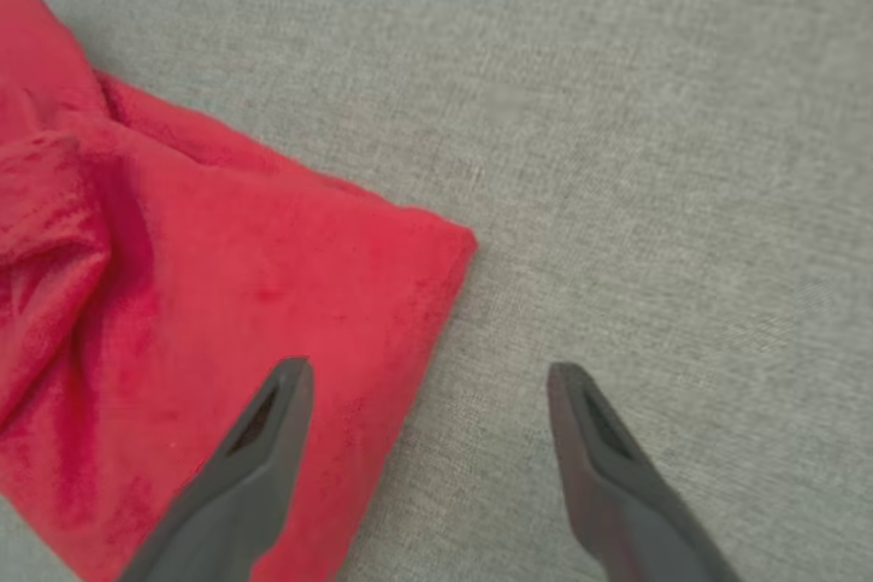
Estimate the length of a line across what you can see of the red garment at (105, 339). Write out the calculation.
Real size ≈ 13.1 cm
Edge pixels: (13, 503), (225, 128)
Size in the image = √((225 − 13)² + (503 − 128)²) = 431 px
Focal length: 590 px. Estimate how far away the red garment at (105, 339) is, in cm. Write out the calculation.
Depth = focal length × real size ÷ size in the image = 590 × 13.1 ÷ 431 = 17.9 cm
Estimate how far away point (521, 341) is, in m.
0.17
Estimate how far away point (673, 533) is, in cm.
7.2
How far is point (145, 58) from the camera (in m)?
0.23
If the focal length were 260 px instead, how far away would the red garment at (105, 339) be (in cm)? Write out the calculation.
Depth = focal length × real size ÷ size in the image = 260 × 13.1 ÷ 431 = 7.9 cm
